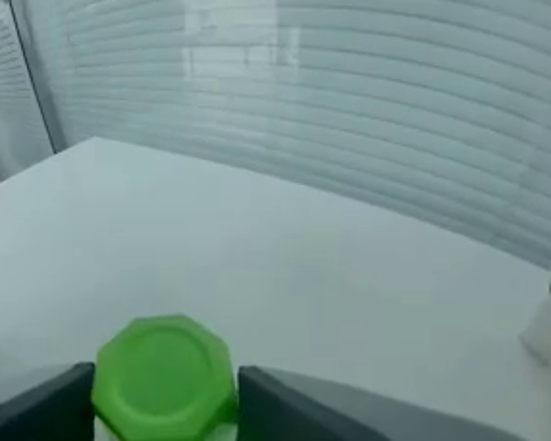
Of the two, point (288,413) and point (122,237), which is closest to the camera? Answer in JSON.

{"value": "point (288,413)"}

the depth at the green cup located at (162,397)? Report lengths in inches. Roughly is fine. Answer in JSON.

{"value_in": 3}

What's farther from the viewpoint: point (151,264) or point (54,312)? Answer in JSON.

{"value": "point (151,264)"}

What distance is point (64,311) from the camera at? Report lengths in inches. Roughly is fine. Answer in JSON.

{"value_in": 6}

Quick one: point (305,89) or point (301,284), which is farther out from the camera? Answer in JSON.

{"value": "point (305,89)"}

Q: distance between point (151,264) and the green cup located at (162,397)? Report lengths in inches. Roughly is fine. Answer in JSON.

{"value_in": 6}

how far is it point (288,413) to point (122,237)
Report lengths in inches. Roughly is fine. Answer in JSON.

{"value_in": 8}

